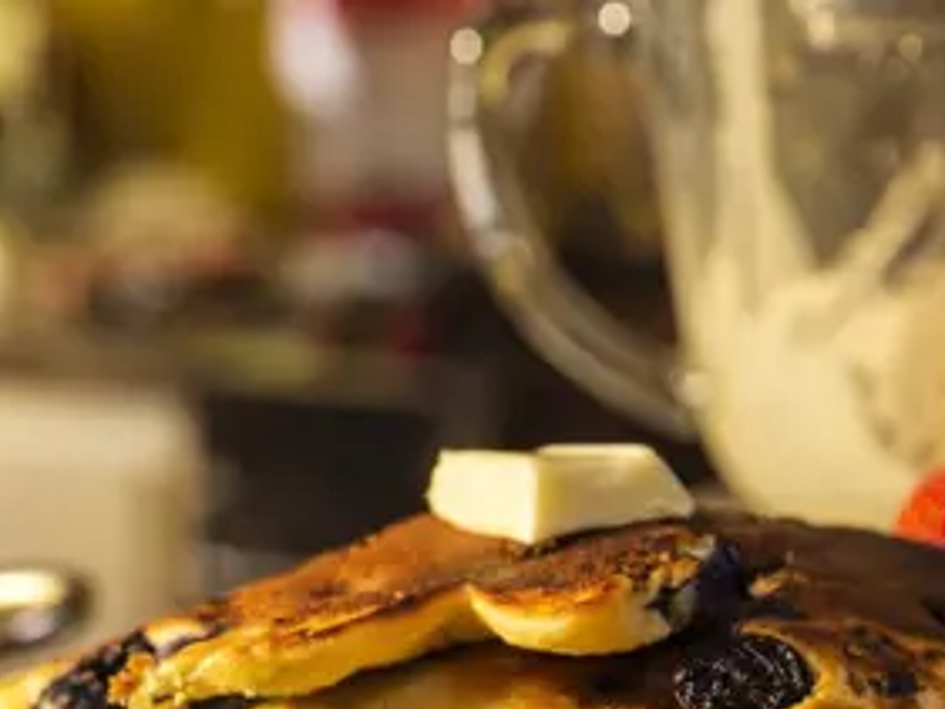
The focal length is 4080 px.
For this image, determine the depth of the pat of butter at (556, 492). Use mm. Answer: about 474 mm
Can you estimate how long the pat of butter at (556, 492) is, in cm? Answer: about 3.0 cm
